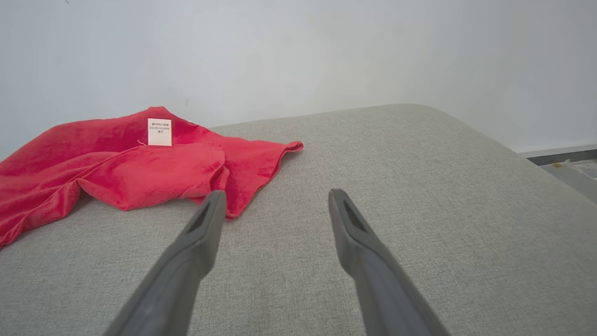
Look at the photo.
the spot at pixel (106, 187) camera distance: 24.3 cm
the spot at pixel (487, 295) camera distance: 17.5 cm
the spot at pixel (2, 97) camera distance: 54.3 cm
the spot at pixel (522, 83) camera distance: 69.8 cm
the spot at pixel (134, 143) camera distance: 30.6 cm
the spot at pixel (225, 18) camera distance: 53.2 cm
